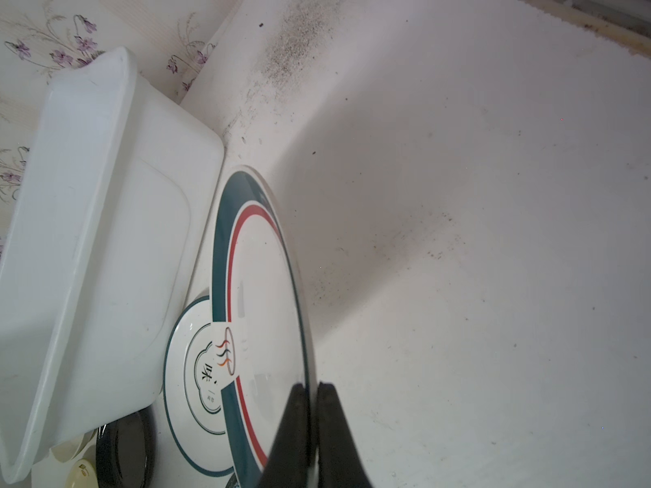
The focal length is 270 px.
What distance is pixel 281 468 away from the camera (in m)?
0.060

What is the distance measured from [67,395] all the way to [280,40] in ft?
1.500

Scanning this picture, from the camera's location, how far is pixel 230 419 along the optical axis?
0.578 ft

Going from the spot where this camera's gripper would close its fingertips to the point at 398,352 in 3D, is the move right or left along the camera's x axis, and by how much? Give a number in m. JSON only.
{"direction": "right", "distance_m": 0.066}

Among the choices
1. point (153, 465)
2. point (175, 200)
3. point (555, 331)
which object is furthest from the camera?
point (153, 465)

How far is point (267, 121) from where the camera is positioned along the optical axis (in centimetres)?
34.8

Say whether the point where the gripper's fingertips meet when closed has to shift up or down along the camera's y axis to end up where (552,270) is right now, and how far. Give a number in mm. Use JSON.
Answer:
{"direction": "up", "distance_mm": 33}

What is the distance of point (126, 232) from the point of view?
276mm

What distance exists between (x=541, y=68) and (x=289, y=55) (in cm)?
26.8

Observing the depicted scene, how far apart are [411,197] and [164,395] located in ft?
1.243

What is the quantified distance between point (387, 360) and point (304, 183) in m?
0.186

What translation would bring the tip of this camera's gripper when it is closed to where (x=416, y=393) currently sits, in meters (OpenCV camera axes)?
(0.077, 0.060, 0.126)

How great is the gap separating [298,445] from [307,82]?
13.50 inches

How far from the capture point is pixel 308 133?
31.2 cm

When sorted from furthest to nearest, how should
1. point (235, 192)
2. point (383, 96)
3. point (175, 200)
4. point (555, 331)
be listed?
point (175, 200), point (383, 96), point (555, 331), point (235, 192)

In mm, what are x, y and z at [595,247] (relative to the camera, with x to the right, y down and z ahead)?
(169, 2, 183)

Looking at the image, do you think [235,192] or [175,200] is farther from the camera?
[175,200]

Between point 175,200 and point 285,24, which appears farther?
point 285,24

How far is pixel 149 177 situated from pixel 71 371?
20.0 centimetres

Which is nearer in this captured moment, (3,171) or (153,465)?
(153,465)

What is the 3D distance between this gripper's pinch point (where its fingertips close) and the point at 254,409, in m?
0.085

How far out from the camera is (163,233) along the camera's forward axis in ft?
1.030

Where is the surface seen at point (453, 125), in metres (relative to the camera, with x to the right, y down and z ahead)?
(0.106, -0.093, 0.236)

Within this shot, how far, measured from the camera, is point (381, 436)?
0.228m

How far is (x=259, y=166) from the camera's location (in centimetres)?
34.5

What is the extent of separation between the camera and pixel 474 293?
0.211 meters

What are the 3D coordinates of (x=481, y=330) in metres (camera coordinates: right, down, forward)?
(0.112, 0.059, 0.206)
